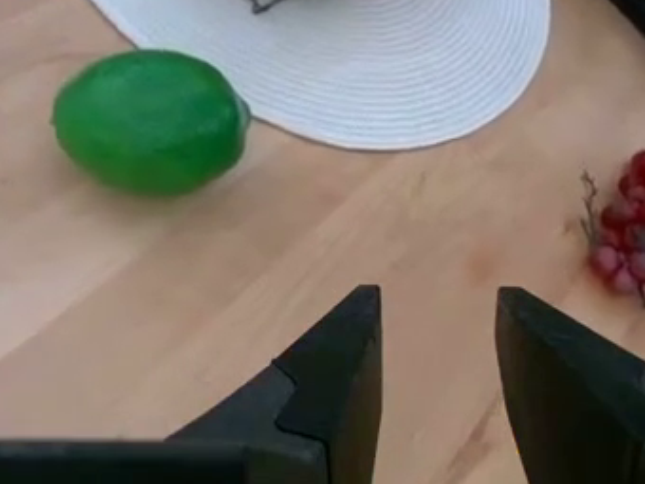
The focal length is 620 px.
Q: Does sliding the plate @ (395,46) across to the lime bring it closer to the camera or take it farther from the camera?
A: Closer
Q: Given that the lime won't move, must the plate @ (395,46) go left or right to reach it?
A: Left
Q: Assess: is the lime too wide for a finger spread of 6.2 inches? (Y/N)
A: N
